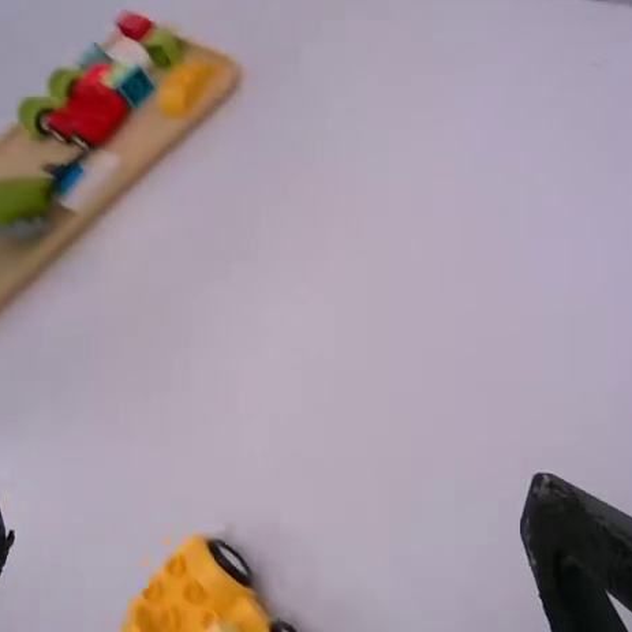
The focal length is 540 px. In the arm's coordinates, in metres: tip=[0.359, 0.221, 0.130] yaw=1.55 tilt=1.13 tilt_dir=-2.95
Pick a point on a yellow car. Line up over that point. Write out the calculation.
Yellow car: pixel (201, 591)
Where the gripper would land: (441, 613)
Error right in the picture ≈ -0.098 m
Error up in the picture ≈ 0.012 m
Picture right, in the arm's axes = (cos(yaw), sin(yaw)) = (cos(1.55), sin(1.55)) = (0.021, 1.000)
Picture up, in the arm's axes = (-sin(yaw), cos(yaw)) = (-1.000, 0.021)
Move = error right × picture right + error up × picture up = -0.098 × (0.021, 1.000) + 0.012 × (-1.000, 0.021) = (-0.014, -0.098) m
Target = tip + move = (0.359, 0.221) + (-0.014, -0.098) = (0.345, 0.123) m
Length of the move = √((-0.014)² + (-0.098)²) = 0.099 m
Lined up before the move (within 0.02 m)? 0.099 ≥ 0.02, so no
